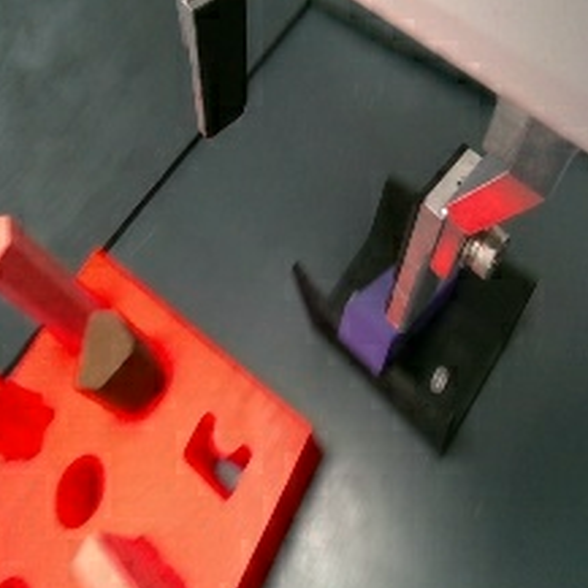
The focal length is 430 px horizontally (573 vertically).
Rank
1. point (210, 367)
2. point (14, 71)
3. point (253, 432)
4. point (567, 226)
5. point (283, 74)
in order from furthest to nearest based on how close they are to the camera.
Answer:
point (283, 74)
point (14, 71)
point (567, 226)
point (210, 367)
point (253, 432)

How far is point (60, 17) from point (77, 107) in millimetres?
62

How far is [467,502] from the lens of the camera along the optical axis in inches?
11.08

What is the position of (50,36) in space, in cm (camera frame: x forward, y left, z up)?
(38.0, 22.8, 18.1)

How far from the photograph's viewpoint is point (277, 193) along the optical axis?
1.319 ft

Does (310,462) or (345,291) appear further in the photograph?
(345,291)

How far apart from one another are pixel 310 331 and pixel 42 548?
22.3 cm

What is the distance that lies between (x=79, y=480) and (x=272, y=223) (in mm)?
223

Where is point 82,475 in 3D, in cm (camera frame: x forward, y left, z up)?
(30.8, 15.7, -10.1)

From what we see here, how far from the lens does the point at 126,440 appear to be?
0.965ft

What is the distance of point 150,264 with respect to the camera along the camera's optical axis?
40.8cm

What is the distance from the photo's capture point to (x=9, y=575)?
27.9cm

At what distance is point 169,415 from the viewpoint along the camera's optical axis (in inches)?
11.56

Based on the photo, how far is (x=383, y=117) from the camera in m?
0.405

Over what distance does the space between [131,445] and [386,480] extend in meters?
0.178

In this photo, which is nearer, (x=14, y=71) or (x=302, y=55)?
(x=14, y=71)

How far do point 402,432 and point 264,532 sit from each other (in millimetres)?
112

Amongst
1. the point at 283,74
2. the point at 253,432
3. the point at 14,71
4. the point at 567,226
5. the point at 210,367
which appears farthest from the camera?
the point at 283,74

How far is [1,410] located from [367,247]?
28.2cm

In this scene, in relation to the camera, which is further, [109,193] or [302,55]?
[302,55]

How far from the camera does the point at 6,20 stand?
36.7cm

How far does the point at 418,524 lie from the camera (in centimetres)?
28.3

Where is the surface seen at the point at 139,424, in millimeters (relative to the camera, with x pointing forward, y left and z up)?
(296, 109, -69)
